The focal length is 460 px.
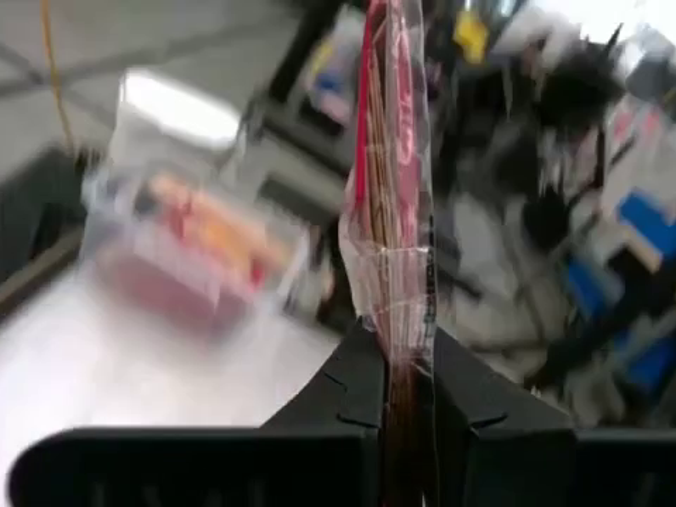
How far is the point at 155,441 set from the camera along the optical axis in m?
0.035

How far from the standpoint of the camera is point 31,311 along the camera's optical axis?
1.690 ft

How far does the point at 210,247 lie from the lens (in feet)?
1.946

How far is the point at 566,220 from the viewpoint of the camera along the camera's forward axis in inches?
150.50

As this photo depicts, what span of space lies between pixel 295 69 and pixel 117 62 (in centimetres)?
250.2

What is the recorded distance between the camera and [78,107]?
2405mm

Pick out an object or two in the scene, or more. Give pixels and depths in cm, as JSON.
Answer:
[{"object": "bag", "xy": [393, 211], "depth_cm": 9.1}]

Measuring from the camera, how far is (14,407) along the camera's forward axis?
43.4 centimetres

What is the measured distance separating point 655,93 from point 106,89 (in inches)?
164.50

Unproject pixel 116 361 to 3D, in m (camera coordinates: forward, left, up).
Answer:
(0.526, 0.255, -0.124)

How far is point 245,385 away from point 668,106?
444.5cm

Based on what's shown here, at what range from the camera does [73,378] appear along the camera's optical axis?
19.12 inches

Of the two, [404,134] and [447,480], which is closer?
[447,480]

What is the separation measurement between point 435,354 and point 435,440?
0.048 feet

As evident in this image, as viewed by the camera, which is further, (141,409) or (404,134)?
(141,409)

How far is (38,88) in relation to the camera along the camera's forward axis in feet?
7.743

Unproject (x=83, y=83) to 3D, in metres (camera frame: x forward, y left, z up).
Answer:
(2.603, 1.440, 0.961)

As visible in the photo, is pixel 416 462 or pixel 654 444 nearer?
pixel 654 444
